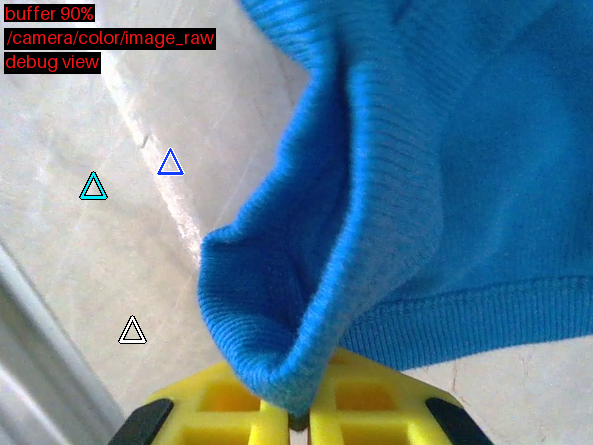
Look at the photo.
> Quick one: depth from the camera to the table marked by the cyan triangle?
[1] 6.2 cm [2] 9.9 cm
2
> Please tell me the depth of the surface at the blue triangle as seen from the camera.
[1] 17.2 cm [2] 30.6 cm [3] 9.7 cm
3
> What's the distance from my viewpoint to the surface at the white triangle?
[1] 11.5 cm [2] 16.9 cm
1
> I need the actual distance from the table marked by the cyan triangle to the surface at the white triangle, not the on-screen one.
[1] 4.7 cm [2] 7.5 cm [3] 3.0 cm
1
